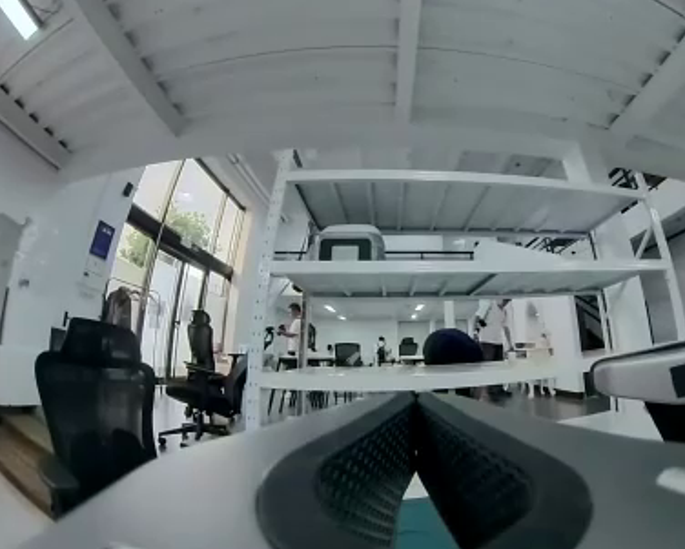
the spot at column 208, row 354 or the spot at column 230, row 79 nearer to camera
the spot at column 230, row 79
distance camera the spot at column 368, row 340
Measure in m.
6.46 m
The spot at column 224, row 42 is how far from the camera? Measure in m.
1.43 m
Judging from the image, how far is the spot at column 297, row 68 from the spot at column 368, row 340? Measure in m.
5.74 m
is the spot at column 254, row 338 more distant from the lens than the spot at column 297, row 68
no
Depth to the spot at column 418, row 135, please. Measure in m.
1.79 m
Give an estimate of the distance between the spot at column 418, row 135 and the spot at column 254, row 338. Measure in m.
1.69 m
